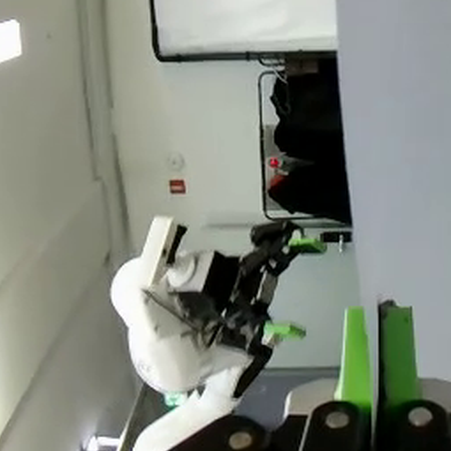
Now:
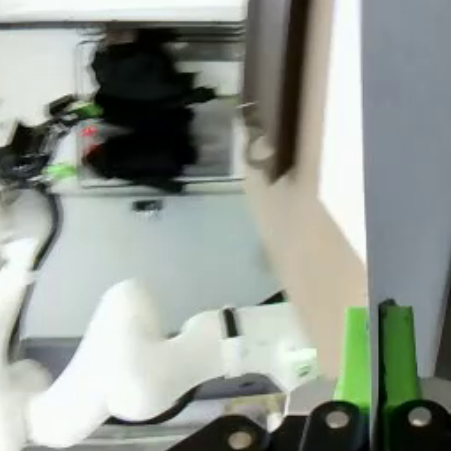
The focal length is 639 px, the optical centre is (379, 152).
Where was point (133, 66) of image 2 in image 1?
[315, 98]
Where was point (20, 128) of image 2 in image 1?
[217, 258]
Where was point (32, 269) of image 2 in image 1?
[236, 396]
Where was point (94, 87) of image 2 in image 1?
[276, 119]
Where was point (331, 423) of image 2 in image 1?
on the gripper
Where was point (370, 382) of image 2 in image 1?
on the gripper
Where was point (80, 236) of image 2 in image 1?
hidden
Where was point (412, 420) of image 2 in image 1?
on the gripper
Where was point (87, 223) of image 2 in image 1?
hidden
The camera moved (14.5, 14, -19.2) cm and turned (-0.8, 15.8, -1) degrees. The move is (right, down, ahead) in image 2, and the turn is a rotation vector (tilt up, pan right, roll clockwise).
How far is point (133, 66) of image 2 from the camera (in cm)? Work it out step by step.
Match in image 1: (315, 98)
Lens distortion: too large to triangulate
Depth ≈ 396.3 cm
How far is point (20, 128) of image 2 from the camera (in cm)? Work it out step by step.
Match in image 1: (217, 258)
Lens distortion: too large to triangulate
Depth ≈ 78.7 cm
